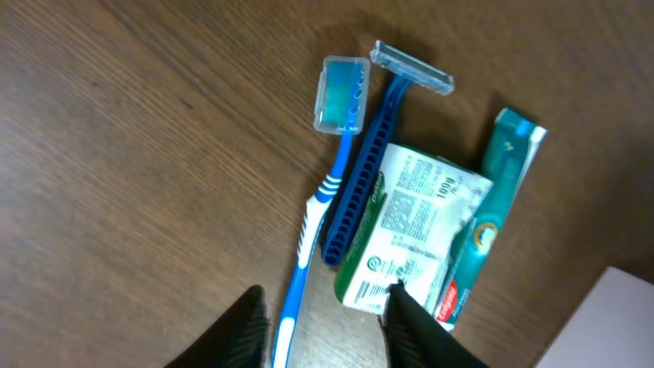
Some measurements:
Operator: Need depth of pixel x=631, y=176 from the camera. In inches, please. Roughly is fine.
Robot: 9
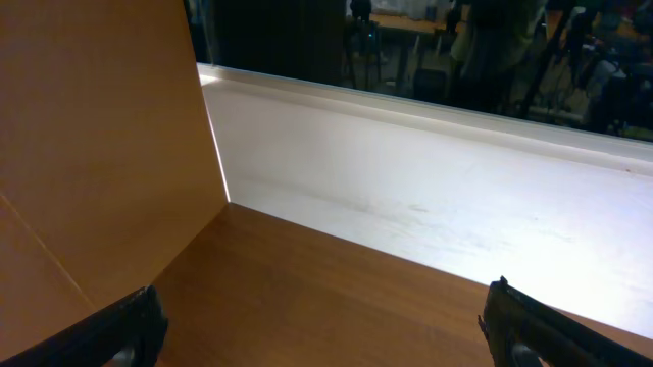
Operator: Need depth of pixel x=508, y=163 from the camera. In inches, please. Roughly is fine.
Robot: 23
